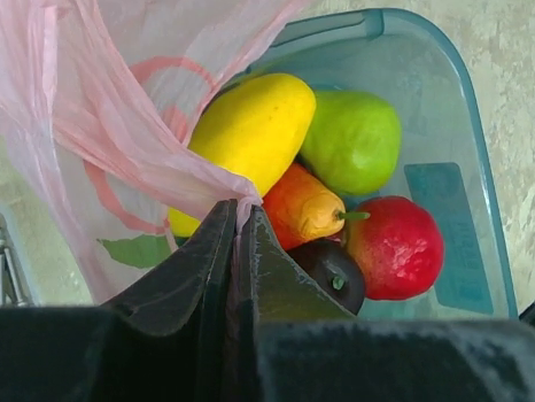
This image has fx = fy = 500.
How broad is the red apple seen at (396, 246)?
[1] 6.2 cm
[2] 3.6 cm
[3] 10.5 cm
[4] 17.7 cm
[1]
